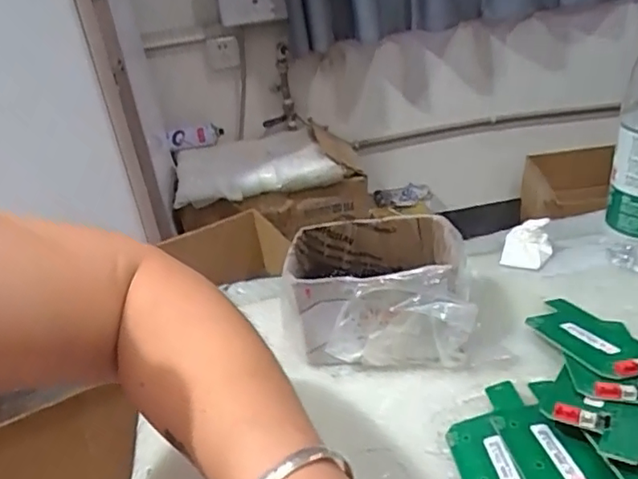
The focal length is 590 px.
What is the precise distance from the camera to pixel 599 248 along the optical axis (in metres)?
0.549

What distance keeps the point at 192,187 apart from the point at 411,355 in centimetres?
128.2

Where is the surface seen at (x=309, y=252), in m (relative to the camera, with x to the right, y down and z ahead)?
(-0.008, 0.011, 0.502)

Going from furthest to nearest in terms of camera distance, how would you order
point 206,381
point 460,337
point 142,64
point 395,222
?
point 142,64 > point 395,222 > point 460,337 > point 206,381

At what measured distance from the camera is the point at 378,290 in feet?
1.377

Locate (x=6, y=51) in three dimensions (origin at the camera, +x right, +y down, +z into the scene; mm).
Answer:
(-676, -405, 1282)

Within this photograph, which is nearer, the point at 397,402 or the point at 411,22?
the point at 397,402

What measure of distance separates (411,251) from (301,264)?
0.093m

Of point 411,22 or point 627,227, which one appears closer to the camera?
point 627,227

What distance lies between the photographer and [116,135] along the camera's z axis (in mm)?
1245

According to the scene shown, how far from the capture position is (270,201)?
1.600m

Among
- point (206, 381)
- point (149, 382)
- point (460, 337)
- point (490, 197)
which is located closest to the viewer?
point (206, 381)

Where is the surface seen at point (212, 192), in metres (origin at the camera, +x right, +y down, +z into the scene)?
(-0.284, -0.125, 1.583)

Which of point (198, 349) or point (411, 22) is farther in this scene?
point (411, 22)

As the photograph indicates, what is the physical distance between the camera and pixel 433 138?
6.635ft

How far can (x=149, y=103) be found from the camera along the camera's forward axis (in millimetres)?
1541

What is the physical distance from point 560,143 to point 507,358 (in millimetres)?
1765

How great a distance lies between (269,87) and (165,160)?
37.0cm

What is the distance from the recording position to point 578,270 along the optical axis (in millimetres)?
534

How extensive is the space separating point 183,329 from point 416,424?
18.9 centimetres

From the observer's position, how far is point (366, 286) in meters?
0.419

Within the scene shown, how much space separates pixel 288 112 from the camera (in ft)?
5.828

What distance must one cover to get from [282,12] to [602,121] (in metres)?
1.217
